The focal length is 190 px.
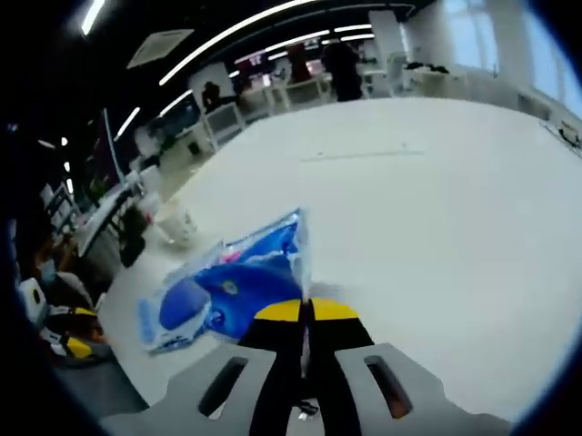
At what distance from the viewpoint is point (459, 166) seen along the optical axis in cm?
26.9

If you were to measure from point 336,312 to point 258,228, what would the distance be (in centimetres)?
23.8

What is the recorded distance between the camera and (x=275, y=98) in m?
3.001

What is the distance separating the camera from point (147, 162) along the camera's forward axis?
11.261ft

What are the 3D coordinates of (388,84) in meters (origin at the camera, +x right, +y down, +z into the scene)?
(0.957, -1.379, 1.586)

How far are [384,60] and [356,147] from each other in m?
5.315

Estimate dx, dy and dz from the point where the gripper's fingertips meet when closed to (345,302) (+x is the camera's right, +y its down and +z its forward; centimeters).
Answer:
(3.5, 3.7, 5.3)

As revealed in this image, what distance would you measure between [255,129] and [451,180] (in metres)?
0.875

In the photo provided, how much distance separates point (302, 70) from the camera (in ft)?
5.928

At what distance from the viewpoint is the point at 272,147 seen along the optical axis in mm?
579

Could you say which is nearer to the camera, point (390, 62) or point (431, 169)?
point (431, 169)

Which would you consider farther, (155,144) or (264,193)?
(155,144)

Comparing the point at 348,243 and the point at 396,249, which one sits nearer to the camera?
the point at 396,249

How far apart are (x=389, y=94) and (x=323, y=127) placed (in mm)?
1926

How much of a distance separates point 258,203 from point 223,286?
22.6cm

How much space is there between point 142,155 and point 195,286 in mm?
4923

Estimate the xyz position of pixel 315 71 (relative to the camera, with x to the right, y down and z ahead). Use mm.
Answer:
(186, -1733, 1901)

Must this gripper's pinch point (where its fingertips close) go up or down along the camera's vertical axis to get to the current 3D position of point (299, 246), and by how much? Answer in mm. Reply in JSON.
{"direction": "up", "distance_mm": 33}

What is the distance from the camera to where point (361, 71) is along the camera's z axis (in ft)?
6.308

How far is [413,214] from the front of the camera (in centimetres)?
23.3

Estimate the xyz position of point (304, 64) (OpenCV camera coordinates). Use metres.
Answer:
(0.050, -1.745, 1.775)

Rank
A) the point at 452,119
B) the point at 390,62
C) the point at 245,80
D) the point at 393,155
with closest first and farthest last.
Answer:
the point at 393,155, the point at 452,119, the point at 390,62, the point at 245,80

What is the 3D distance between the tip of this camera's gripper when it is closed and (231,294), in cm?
7.8

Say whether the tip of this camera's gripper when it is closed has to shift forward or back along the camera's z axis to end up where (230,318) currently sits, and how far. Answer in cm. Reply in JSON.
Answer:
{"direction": "forward", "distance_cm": 2.0}

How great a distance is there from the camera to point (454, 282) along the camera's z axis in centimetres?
14.7

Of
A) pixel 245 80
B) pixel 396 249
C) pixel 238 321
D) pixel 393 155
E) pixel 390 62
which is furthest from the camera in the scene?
pixel 245 80

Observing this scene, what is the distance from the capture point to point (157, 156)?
141.55 inches
